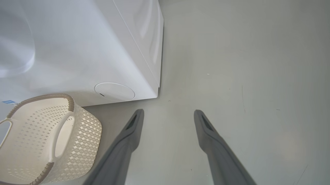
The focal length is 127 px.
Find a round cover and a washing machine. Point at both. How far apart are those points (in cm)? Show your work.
Round cover: pixel (114, 91), depth ~ 33.5 cm
Washing machine: pixel (90, 51), depth ~ 21.7 cm
Offset across the image ~ 6.9 cm
Depth offset = 33.5 - 21.7 = 11.8 cm
Distance = sqrt(offset across the image**2 + depth offset**2) = sqrt(6.9**2 + 11.8**2) = 13.7 cm
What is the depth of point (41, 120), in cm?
41.4
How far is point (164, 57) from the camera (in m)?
0.465
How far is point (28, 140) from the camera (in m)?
0.386
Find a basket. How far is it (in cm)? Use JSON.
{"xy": [85, 133], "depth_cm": 31.6}
